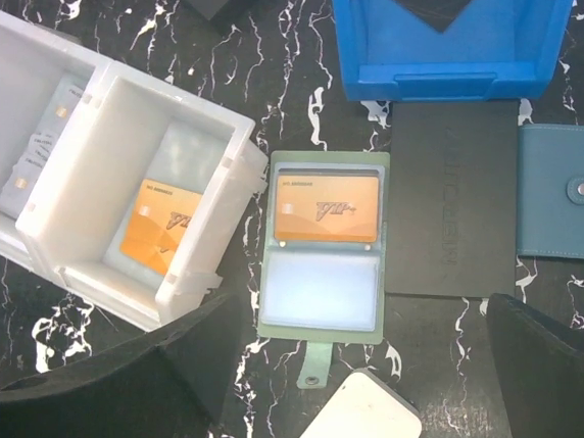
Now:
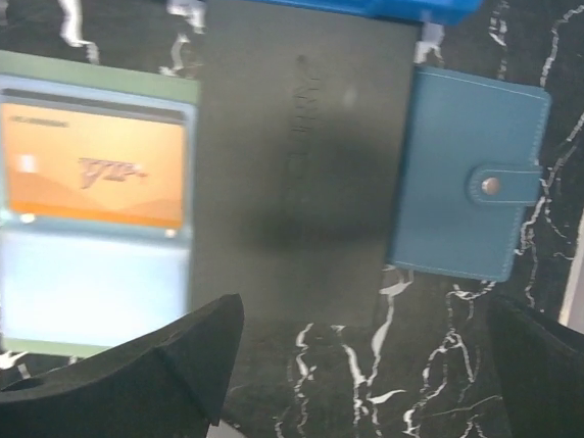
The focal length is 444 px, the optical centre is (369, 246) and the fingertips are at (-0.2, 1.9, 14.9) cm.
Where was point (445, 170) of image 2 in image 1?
[549, 184]
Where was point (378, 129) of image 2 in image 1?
[500, 164]
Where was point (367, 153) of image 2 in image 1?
[494, 180]
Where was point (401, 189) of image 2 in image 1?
[521, 199]
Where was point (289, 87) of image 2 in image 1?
[442, 147]
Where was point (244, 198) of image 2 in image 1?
[418, 213]
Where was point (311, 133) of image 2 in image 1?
[458, 172]
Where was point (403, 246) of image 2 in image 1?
[528, 238]
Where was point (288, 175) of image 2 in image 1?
[446, 198]
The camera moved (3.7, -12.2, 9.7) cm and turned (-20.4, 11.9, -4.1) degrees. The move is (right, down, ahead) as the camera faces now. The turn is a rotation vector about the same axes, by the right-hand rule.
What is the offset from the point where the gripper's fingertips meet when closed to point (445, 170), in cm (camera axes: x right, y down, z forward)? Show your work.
Same point in image 1: (549, 184)
Lens distortion: small
Without the rotation = (549, 184) rotated by (20.4, -11.9, 4.1) degrees = (472, 28)
Shift in y = 28 − 170 = -142 px
Pixels from centre = 28 − 246 = -218 px
Depth = (focal length × move down − pixels from centre × move ahead) ÷ shift = (444 × (-12.2) − (-218) × 9.7) ÷ (-142) = (-5416.8 − (-2114.6)) ÷ (-142) = -3302.2 ÷ (-142) = 23.3 cm
Right of the camera = (x − centre x) × depth ÷ focal length = (445 − 369) × 23.3 ÷ 444 = 4.0 cm
Down from the camera = (y − centre y) × depth ÷ focal length = (170 − 246) × 23.3 ÷ 444 = -4.0 cm
Offset = (right, down, depth) − fingertips = (4.0, -4.0, 23.3) − (-0.2, 1.9, 14.9) = (4.2, -5.9, 8.4) cm
Between the fingers? no
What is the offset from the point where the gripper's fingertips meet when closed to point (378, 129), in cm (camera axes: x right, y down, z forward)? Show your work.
Same point in image 1: (500, 164)
Lens distortion: small
Without the rotation = (500, 164) rotated by (20.4, -11.9, 4.1) degrees = (426, -4)
Shift in y = -4 − 129 = -133 px
Pixels from centre = -4 − 246 = -250 px
Depth = (focal length × move down − pixels from centre × move ahead) ÷ shift = (444 × (-12.2) − (-250) × 9.7) ÷ (-133) = (-5416.8 − (-2425)) ÷ (-133) = -2991.8 ÷ (-133) = 22.5 cm
Right of the camera = (x − centre x) × depth ÷ focal length = (378 − 369) × 22.5 ÷ 444 = 0.5 cm
Down from the camera = (y − centre y) × depth ÷ focal length = (129 − 246) × 22.5 ÷ 444 = -5.9 cm
Offset = (right, down, depth) − fingertips = (0.5, -5.9, 22.5) − (-0.2, 1.9, 14.9) = (0.7, -7.8, 7.6) cm
Between the fingers? no
